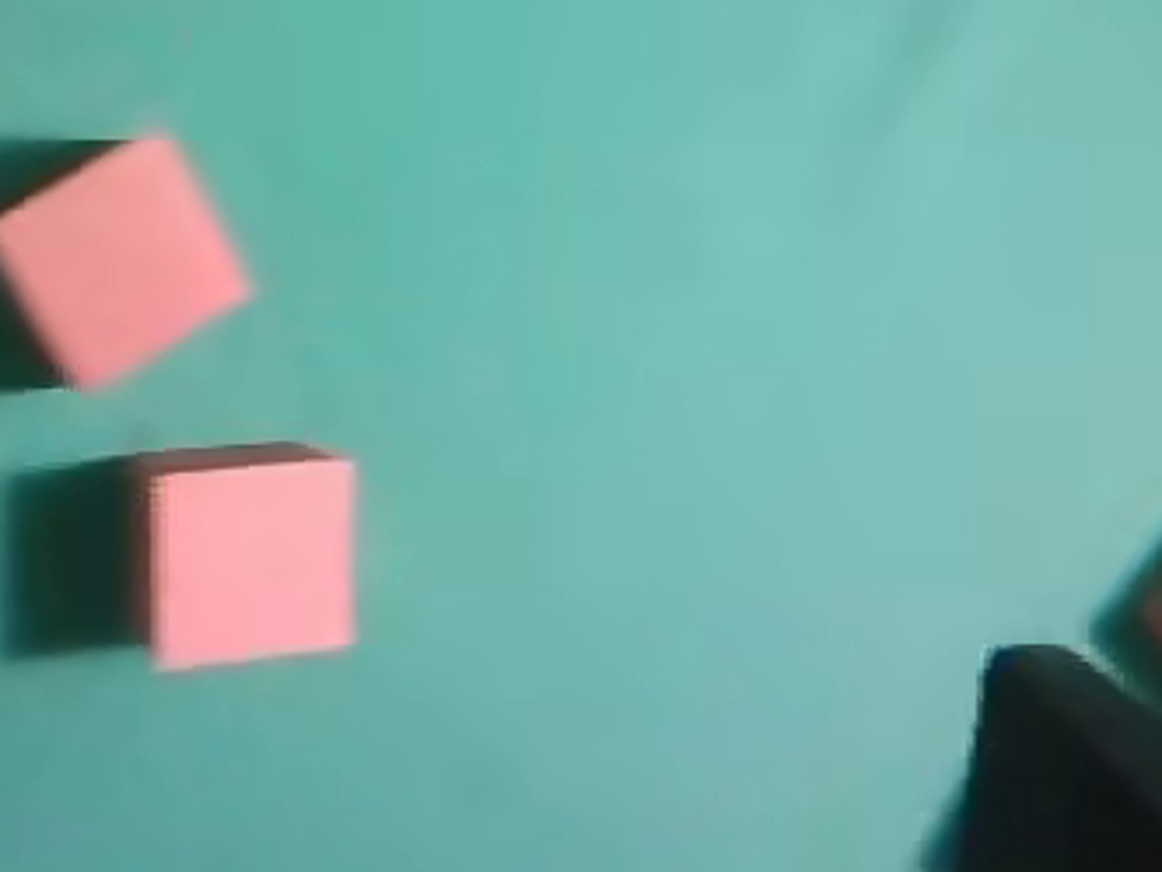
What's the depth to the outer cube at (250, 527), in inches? 10.7 in
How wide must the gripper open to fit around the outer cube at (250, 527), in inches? 1.3 in
